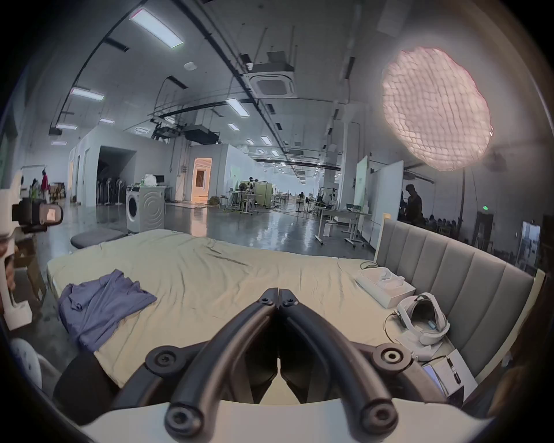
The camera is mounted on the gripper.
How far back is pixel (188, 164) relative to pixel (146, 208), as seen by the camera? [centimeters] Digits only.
487
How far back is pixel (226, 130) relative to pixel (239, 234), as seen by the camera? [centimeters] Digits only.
340
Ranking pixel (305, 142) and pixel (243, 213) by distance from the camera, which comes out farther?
pixel (305, 142)
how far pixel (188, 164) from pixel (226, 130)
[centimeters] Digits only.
248
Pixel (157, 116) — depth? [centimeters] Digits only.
443
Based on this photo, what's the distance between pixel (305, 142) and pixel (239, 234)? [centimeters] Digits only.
629
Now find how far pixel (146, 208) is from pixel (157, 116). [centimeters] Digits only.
515
